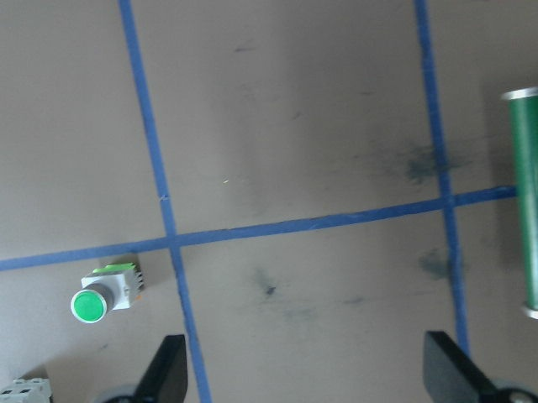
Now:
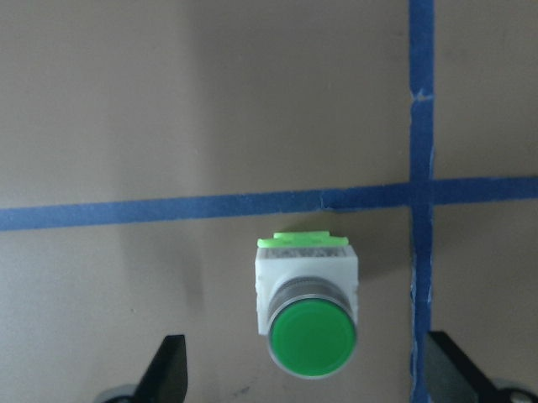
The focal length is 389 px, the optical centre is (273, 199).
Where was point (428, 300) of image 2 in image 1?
[186, 293]
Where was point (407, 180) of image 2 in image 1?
[165, 235]
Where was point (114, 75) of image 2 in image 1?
[27, 199]
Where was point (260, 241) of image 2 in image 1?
[95, 269]
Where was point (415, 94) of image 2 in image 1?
[161, 197]
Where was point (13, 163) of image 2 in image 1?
out of view
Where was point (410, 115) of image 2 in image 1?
[161, 206]
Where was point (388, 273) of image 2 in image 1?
[164, 281]
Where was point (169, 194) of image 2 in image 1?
[57, 250]
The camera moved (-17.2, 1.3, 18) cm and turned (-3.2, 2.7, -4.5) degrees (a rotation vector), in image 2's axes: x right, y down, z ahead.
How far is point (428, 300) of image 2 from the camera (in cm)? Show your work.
In image 1: (186, 293)
Lens distortion: small
Without the rotation = (186, 293) rotated by (3.2, -2.7, 4.5) degrees = (161, 263)
Parallax in x = 161 - 428 = -267 px
Pixels from centre = 161 - 273 = -112 px
Depth = (focal length * move right - pixels from centre * move ahead) / parallax = (389 * (-17.2) - (-112) * 18) / (-267) = (-6690.8 - (-2016)) / (-267) = -4674.8 / (-267) = 17.5 cm
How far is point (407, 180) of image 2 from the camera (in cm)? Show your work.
In image 1: (165, 235)
Lens distortion: small
Without the rotation = (165, 235) rotated by (3.2, -2.7, 4.5) degrees = (144, 204)
Parallax in x = 144 - 407 = -263 px
Pixels from centre = 144 - 273 = -129 px
Depth = (focal length * move right - pixels from centre * move ahead) / parallax = (389 * (-17.2) - (-129) * 18) / (-263) = (-6690.8 - (-2322)) / (-263) = -4368.8 / (-263) = 16.6 cm
